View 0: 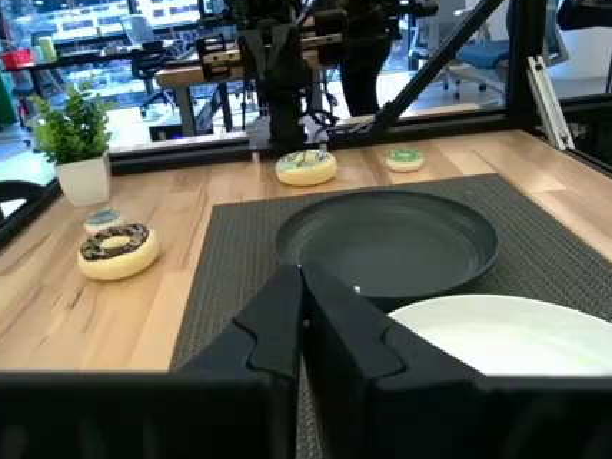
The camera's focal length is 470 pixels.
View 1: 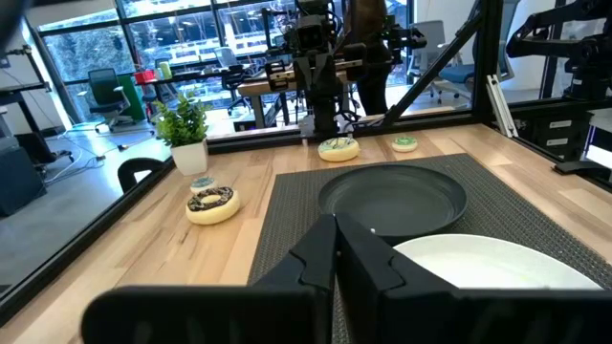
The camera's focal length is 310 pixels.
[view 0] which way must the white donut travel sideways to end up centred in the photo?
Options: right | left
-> right
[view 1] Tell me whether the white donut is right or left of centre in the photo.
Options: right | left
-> left
